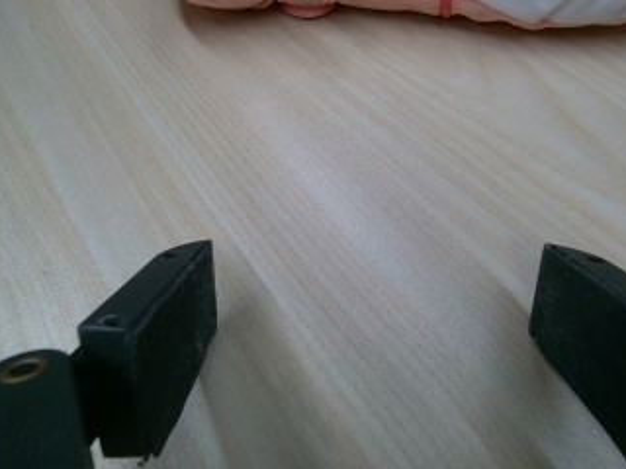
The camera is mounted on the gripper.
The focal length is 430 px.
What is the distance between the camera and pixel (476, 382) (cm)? 9.6cm
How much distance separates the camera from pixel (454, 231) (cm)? 11.5cm
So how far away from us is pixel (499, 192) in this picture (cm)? 12.1cm
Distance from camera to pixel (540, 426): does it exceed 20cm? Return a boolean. false
